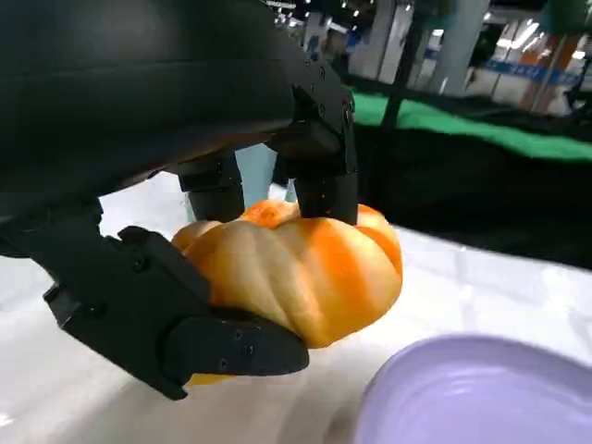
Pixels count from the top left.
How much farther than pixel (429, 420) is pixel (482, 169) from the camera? About 444 mm
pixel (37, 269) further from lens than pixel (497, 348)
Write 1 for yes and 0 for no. 1
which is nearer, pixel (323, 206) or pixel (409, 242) Pixel (323, 206)
